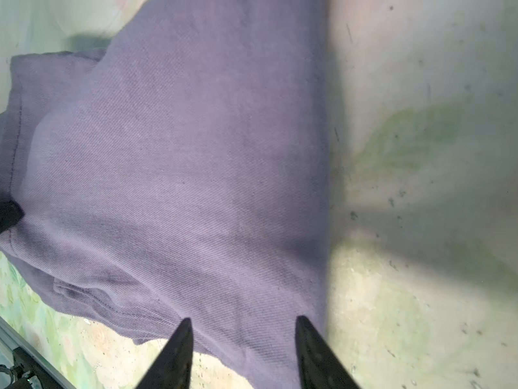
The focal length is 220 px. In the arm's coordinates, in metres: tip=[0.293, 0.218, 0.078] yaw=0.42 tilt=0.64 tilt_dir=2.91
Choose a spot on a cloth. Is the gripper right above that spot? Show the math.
Cloth: at (157, 145)
Where the gripper would land: (271, 289)
Gap right in the picture ≈ -0.066 m
Gap up in the picture ≈ 0.078 m
Picture right, in the arm's axes = (cos(yaw), sin(yaw)) = (cos(0.42), sin(0.42)) = (0.913, 0.408)
Picture up, in the arm's axes = (-sin(yaw), cos(yaw)) = (-0.408, 0.913)
Move = gap right * picture right + gap up * picture up = -0.066 * (0.913, 0.408) + 0.078 * (-0.408, 0.913) = (-0.092, 0.044) m
New position = tip + move = (0.293, 0.218) + (-0.092, 0.044) = (0.201, 0.262) m
Length of the move = sqrt((-0.092)^2 + 0.044^2) = 0.102 m
Lined up (within 0.02 m)? 0.102 >= 0.02, so no
